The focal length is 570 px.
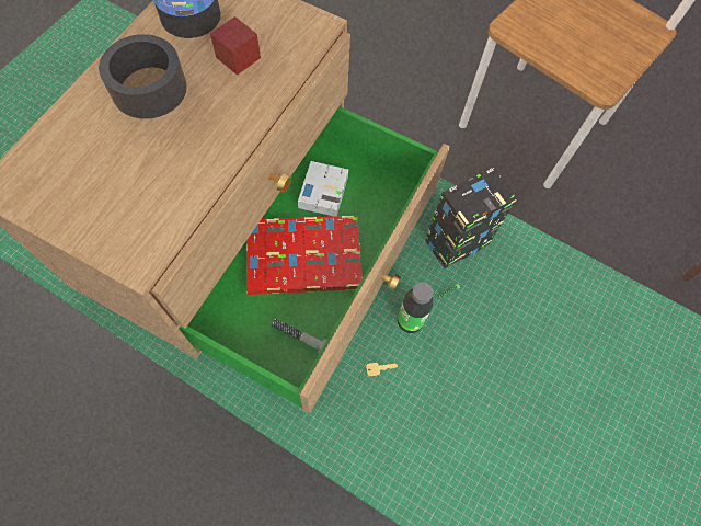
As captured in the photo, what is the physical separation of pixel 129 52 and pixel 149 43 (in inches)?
1.23

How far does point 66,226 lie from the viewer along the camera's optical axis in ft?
2.256

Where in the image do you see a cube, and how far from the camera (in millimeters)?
[236, 45], 755 millimeters

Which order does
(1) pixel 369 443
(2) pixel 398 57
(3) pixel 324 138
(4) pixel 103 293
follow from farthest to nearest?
(2) pixel 398 57 > (3) pixel 324 138 > (1) pixel 369 443 > (4) pixel 103 293

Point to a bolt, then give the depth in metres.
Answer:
(299,334), 0.923 metres

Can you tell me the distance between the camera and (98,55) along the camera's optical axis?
117.7 cm

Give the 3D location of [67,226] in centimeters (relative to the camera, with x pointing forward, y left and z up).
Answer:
(68.8, 34.4, 4.5)

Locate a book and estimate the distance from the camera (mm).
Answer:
[303, 255], 979 mm

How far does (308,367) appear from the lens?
0.920m

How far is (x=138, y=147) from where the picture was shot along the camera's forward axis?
737 mm

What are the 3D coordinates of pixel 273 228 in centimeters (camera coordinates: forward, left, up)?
(99.8, 13.6, 6.1)

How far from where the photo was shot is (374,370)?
3.048ft

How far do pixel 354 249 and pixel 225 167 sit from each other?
0.324 meters

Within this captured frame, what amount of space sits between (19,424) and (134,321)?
0.981 metres

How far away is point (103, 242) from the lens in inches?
26.81

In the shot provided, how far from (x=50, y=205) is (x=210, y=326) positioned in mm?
330

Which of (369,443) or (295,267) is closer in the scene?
(369,443)

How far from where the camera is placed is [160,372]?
1.696 metres

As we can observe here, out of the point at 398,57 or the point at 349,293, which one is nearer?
the point at 349,293

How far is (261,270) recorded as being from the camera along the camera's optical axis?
96.5cm
